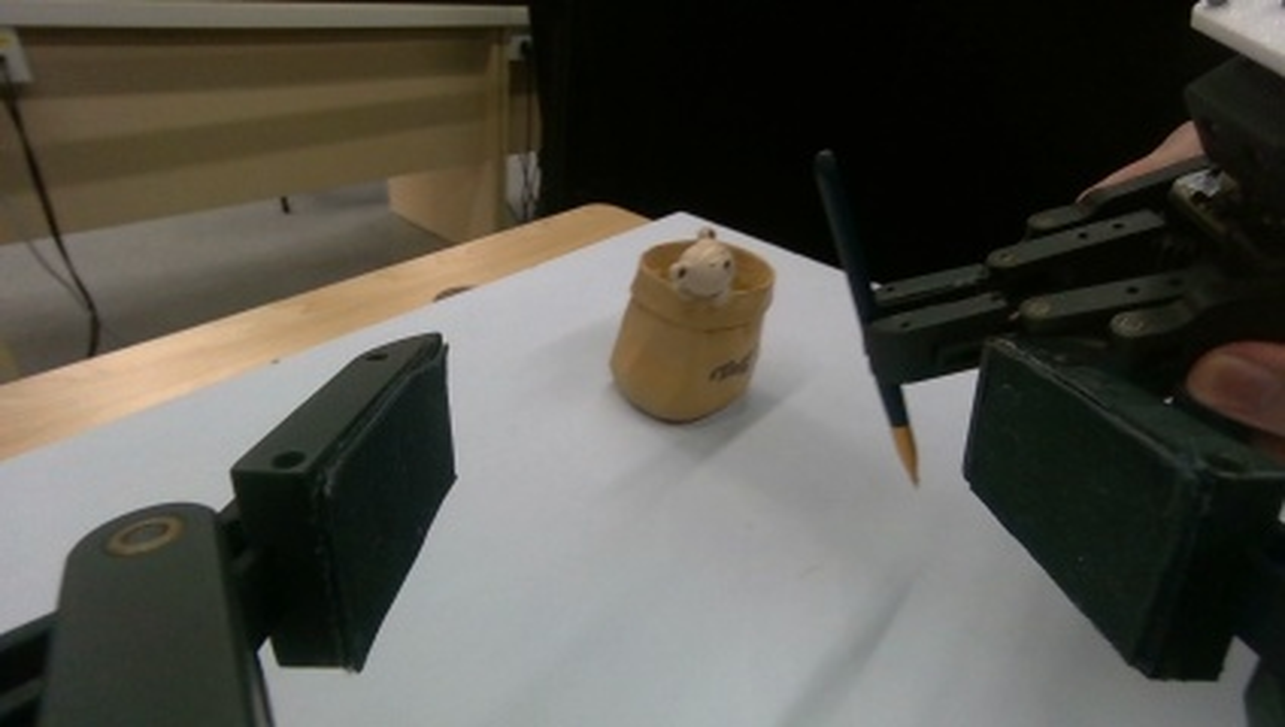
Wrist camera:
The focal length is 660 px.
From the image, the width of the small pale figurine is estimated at 2.7 centimeters.
